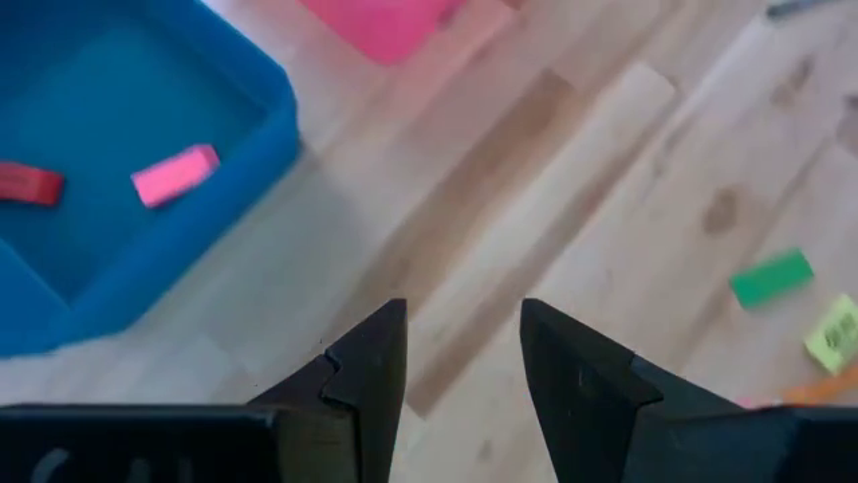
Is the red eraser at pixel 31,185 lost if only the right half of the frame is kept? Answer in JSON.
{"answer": "yes"}
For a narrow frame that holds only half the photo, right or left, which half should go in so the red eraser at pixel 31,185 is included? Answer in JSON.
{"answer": "left"}
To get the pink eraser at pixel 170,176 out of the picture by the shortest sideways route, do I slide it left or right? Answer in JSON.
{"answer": "left"}
